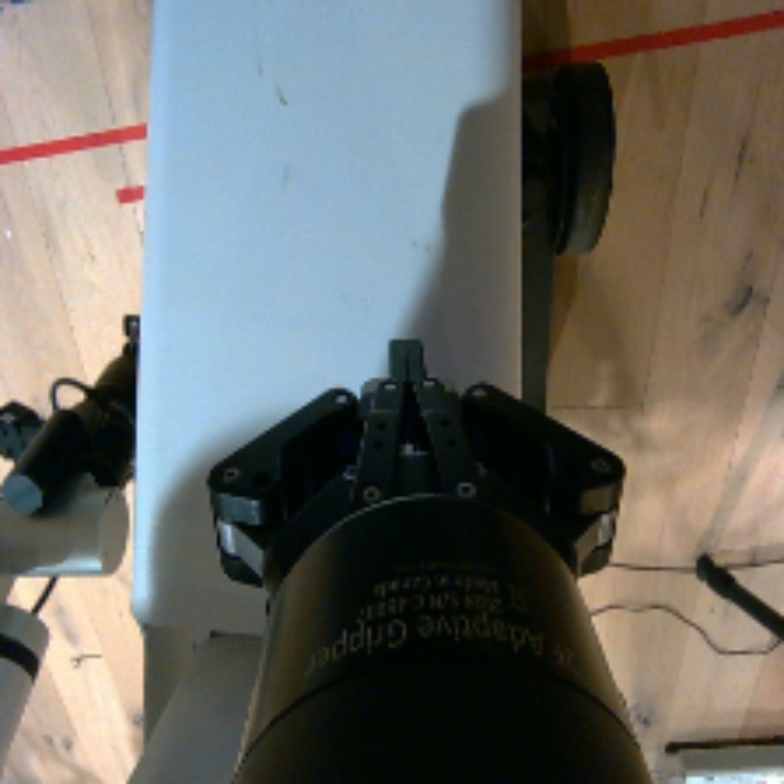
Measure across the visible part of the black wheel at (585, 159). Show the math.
Physical span ≈ 5.8 cm
Endpoints: (558, 159), (614, 159)
Span in pixels = 614 − 558 = 56 px
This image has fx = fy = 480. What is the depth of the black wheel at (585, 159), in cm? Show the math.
Distance = focal length × physical span ÷ span in pixels = 480 × 5.8 ÷ 56 = 49.7 cm
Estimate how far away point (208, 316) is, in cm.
22.7
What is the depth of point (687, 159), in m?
0.655
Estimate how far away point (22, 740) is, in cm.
122.3
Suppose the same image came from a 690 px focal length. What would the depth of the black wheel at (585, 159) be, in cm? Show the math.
Distance = focal length × physical span ÷ span in pixels = 690 × 5.8 ÷ 56 = 71.5 cm
